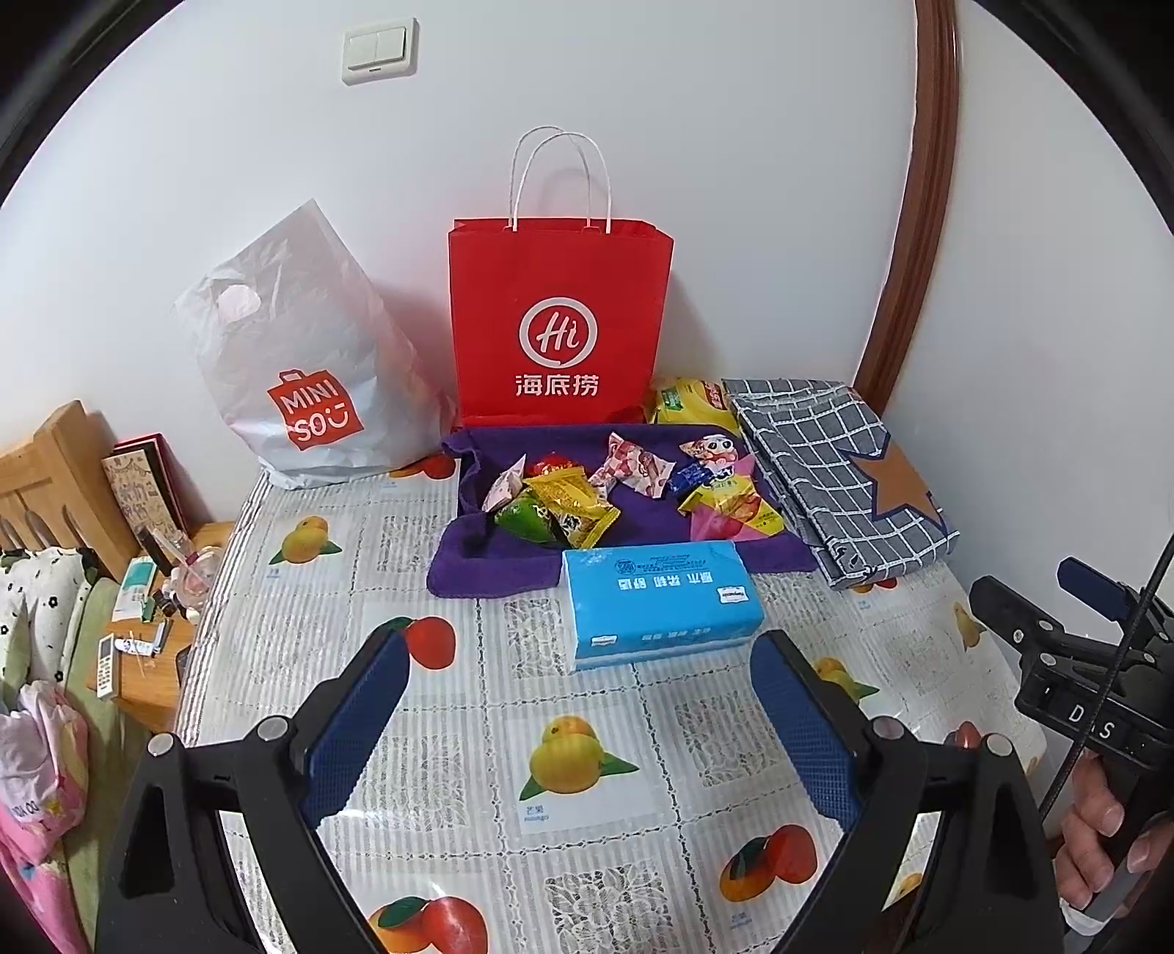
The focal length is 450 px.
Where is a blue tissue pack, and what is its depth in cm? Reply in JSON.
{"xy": [658, 601], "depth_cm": 33.6}
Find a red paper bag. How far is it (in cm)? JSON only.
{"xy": [556, 303], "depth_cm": 43.5}
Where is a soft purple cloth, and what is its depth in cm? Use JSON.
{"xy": [478, 558], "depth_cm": 41.5}
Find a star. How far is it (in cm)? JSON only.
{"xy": [899, 485], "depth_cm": 51.3}
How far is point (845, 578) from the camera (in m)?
0.399
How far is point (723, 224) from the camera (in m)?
0.501
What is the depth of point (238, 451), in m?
0.587
